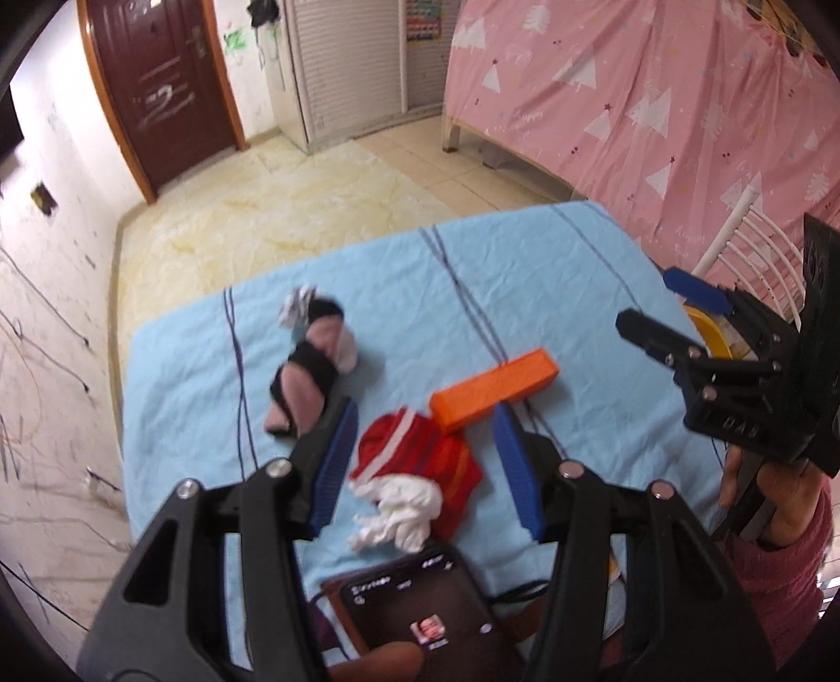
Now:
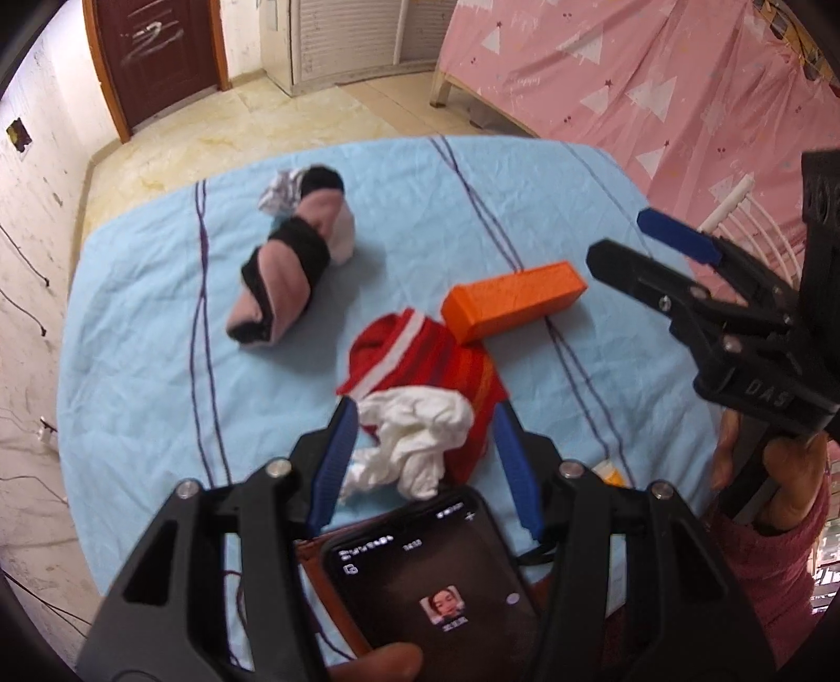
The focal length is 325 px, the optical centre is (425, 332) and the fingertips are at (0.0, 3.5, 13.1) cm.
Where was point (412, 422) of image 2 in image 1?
[398, 501]
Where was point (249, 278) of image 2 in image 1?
[276, 395]
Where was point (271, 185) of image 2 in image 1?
[285, 304]
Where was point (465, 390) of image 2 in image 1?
[442, 476]
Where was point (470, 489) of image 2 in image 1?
[451, 547]
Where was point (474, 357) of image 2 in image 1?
[453, 446]
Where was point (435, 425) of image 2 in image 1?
[413, 504]
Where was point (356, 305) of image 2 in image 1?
[363, 404]
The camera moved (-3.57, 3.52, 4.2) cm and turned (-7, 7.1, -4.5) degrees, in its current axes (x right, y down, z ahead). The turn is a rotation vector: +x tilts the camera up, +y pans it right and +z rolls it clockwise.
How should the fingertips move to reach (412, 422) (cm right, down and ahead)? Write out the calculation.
Same point in image 1: (398, 501)
Lens distortion: large, but it mostly cancels out here
Without the rotation = (398, 501) rotated by (7, -7.1, 4.5) degrees = (348, 452)
Disparity in x = 348 - 412 = -64 px
Pixels from centre = 348 - 425 = -77 px
Depth = (focal length * move right - pixels from centre * move ahead) / disparity = (325 * (-3.57) - (-77) * 4.2) / (-64) = (-1160.25 - (-323.4)) / (-64) = -836.85 / (-64) = 13.1 cm
Right of the camera = (x - centre x) * depth / focal length = (412 - 425) * 13.1 / 325 = -0.5 cm
Down from the camera = (y - centre y) * depth / focal length = (422 - 332) * 13.1 / 325 = 3.6 cm
From the fingertips = (right, down, depth) - fingertips = (-0.5, 3.6, 13.1) - (0.0, 3.5, 13.1) = (-0.5, 0.1, 0.0) cm
Between the fingers? yes
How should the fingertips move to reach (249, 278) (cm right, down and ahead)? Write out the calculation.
Same point in image 1: (276, 395)
Lens distortion: too large to triangulate
Depth by eye: about 13.3 cm
Right of the camera: about -8.2 cm
Down from the camera: about -2.5 cm
From the fingertips = (right, down, depth) - fingertips = (-8.2, -2.5, 13.3) - (0.0, 3.5, 13.1) = (-8.2, -6.0, 0.2) cm
Between the fingers? no
